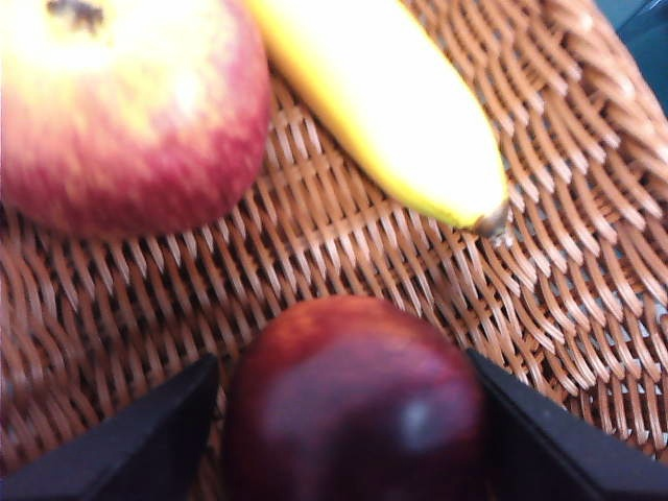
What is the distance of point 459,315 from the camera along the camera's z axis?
0.500 ft

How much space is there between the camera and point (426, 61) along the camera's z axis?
5.00 inches

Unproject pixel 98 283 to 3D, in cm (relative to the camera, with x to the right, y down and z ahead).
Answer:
(-7.1, 0.9, 14.0)

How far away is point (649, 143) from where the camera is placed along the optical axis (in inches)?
4.53

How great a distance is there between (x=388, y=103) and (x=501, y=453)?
8.7 centimetres

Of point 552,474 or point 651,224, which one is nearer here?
point 552,474

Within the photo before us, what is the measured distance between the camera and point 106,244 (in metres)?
0.139

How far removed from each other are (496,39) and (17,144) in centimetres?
12.4

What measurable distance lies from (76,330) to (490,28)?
14.8cm

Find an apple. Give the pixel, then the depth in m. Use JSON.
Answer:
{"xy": [125, 114], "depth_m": 0.089}

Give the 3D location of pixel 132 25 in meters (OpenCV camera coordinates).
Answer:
(-0.040, -0.043, 0.090)

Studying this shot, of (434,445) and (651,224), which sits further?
(651,224)

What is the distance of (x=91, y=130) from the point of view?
8.8cm

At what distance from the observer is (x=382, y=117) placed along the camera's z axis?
0.411 feet

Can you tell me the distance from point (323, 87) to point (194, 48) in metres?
0.044

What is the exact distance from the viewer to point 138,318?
14.1 cm

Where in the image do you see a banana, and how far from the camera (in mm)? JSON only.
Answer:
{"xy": [397, 103], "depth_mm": 124}

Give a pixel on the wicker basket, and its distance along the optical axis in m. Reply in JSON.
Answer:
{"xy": [585, 209], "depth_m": 0.131}

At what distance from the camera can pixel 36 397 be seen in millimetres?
126

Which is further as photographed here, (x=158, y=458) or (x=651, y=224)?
(x=651, y=224)
